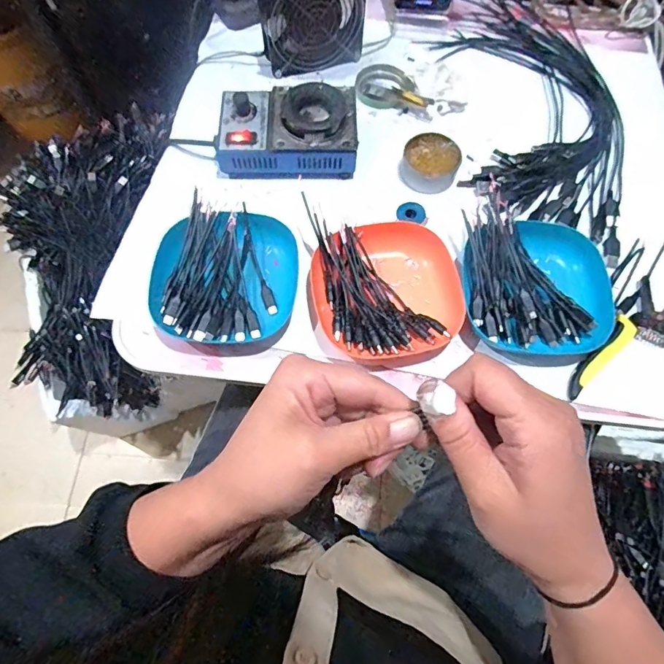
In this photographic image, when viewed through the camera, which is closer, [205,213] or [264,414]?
[264,414]

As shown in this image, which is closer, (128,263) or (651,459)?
(128,263)

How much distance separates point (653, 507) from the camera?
589 millimetres

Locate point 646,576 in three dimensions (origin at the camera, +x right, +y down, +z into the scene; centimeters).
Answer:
(38.9, 30.2, 55.9)

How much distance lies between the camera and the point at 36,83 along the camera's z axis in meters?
1.017

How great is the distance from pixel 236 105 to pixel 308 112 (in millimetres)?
81

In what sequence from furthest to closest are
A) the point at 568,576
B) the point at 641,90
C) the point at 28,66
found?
1. the point at 28,66
2. the point at 641,90
3. the point at 568,576

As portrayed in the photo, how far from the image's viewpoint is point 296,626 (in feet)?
0.833

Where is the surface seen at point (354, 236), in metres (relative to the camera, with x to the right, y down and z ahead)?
(0.022, -0.095, 0.448)

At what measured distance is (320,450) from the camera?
21.4 centimetres

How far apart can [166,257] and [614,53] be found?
61.7 cm

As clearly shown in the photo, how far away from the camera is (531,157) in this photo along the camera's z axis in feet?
1.682

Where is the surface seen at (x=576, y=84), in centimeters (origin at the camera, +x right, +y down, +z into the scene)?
(30.2, -30.6, 55.9)

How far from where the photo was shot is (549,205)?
49.2 cm

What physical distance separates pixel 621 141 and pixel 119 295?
0.577 m

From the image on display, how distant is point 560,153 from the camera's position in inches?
20.20

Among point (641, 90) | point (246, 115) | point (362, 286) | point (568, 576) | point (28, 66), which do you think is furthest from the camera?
point (28, 66)

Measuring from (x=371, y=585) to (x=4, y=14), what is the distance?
3.754 ft

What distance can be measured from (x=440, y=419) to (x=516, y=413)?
0.036 m

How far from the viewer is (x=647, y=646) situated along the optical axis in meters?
0.226

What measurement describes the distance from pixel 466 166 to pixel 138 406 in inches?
27.42

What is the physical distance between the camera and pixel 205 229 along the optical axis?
45.2 centimetres

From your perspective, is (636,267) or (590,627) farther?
(636,267)
